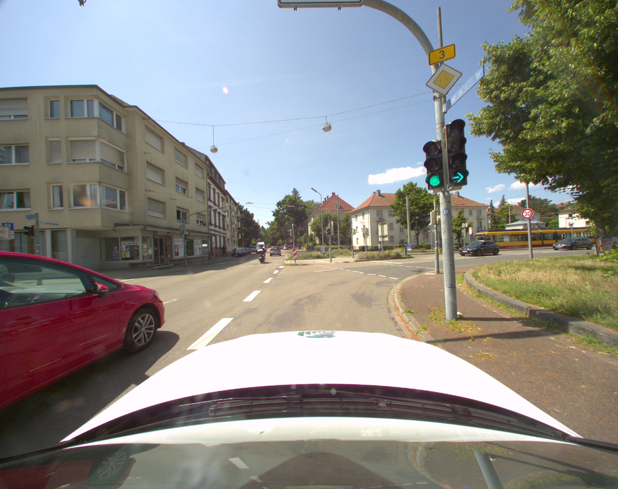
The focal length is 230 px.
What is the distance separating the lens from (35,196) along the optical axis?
49.9ft

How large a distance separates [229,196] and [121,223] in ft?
105

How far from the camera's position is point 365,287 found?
7.94m

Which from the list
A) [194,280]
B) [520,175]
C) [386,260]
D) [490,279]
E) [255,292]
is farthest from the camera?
[386,260]

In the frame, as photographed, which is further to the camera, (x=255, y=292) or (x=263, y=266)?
(x=263, y=266)

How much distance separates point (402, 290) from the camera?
22.5ft

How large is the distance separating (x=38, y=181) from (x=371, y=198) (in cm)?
5310

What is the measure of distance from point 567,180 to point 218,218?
127 ft

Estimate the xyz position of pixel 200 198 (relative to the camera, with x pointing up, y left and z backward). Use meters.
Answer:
(5.54, 14.17, -29.11)

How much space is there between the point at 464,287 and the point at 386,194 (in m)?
55.3

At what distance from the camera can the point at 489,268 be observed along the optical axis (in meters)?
8.81

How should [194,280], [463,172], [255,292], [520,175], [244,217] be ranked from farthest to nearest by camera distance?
[244,217], [194,280], [520,175], [255,292], [463,172]

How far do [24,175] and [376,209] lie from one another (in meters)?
49.8

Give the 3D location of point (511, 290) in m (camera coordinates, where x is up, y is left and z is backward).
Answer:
(-1.02, -4.30, -5.01)

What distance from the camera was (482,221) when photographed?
59696 millimetres

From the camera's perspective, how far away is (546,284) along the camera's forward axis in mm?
5305

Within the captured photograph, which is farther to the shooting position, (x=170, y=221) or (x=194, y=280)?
(x=170, y=221)

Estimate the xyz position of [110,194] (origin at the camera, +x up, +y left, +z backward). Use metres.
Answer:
(3.69, 15.67, -17.85)

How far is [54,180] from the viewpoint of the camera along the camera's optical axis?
49.8 feet

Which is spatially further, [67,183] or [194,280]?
[67,183]

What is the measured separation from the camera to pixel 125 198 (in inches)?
692

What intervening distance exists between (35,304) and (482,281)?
840 cm

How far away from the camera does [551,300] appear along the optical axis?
4.14 meters
